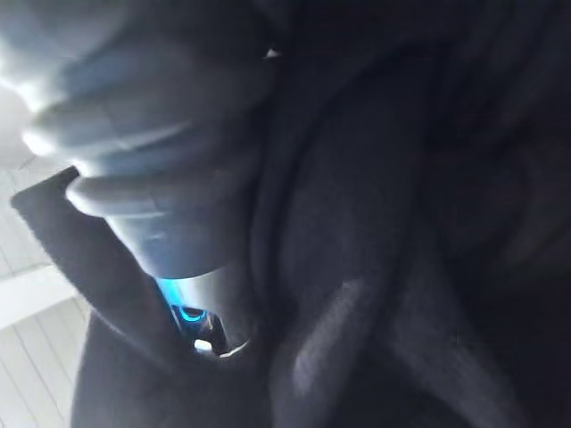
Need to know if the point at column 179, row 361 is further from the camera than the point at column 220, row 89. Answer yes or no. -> Yes
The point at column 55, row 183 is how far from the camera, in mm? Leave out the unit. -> 70
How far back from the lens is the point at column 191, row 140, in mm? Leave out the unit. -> 52
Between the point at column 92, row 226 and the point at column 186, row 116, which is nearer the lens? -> point at column 186, row 116
